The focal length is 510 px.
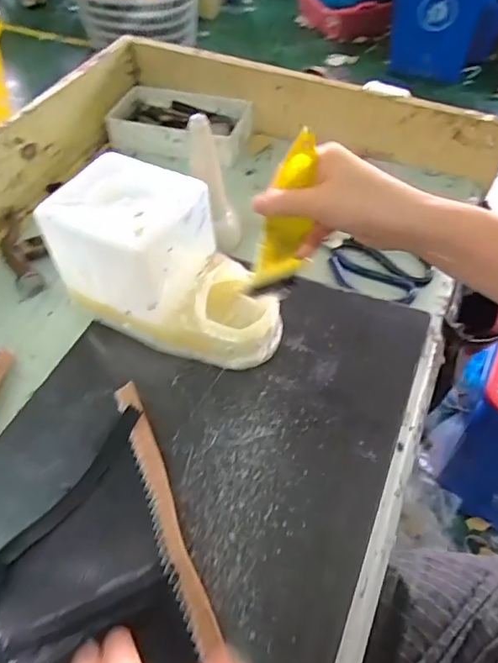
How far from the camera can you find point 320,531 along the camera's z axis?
14.57 inches

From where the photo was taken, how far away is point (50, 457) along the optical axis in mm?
404

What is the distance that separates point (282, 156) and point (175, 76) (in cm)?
20.2

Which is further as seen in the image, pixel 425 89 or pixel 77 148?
pixel 425 89

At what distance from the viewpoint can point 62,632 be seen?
0.316 meters

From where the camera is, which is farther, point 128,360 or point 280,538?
point 128,360

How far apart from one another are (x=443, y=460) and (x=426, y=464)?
1.79 inches

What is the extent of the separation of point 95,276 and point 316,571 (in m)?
0.287

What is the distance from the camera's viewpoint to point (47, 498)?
0.384 m

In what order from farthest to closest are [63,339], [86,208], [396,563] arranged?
[63,339] > [396,563] > [86,208]

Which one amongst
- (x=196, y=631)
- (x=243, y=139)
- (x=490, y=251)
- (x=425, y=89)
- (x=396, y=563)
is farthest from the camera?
(x=425, y=89)

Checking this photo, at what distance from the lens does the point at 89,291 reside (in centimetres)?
45.2

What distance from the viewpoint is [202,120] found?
492mm

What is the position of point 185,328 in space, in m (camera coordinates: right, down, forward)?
(-0.054, -0.003, 0.432)

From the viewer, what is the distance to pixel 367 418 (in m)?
0.424

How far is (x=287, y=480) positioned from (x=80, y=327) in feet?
0.906

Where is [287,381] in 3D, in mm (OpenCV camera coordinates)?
(33, 43, 448)

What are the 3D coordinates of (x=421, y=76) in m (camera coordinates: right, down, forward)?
(0.834, -1.241, 2.487)

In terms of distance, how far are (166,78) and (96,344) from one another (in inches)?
18.79

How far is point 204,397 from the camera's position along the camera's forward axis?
0.436 m

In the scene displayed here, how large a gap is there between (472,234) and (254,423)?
0.217m

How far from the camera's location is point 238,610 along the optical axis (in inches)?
13.24

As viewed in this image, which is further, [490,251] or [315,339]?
[315,339]
